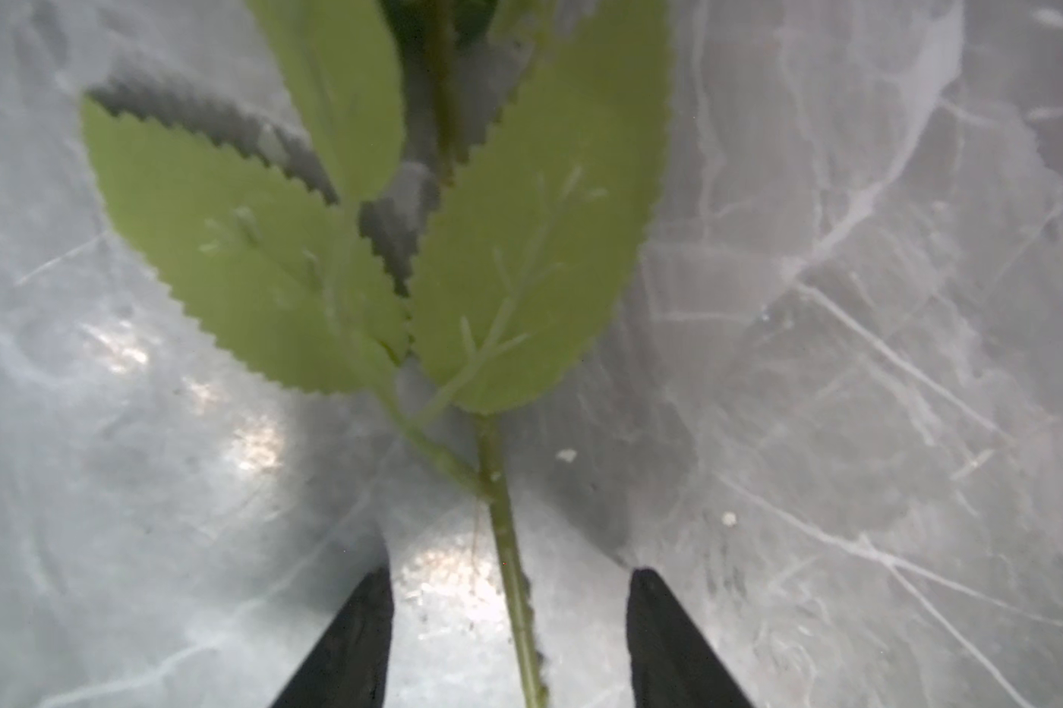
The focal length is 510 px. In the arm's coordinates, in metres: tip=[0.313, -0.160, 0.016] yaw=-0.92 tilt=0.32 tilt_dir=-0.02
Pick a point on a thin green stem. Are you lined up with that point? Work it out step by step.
Thin green stem: at (486, 429)
Going straight down, the gripper lands at: (505, 581)
Gap right in the picture ≈ -0.003 m
Gap up in the picture ≈ 0.030 m
Picture right, in the arm's axes = (cos(yaw), sin(yaw)) = (cos(-0.92), sin(-0.92)) = (0.606, -0.796)
Picture up, in the arm's axes = (-sin(yaw), cos(yaw)) = (0.796, 0.606)
Move = gap right × picture right + gap up × picture up = -0.003 × (0.606, -0.796) + 0.030 × (0.796, 0.606) = (0.022, 0.021) m
New position = tip + move = (0.313, -0.160) + (0.022, 0.021) = (0.335, -0.139) m
Distance to move = √(0.022² + 0.021²) = 0.030 m
Lined up (within 0.02 m)? 0.030 ≥ 0.02, so no
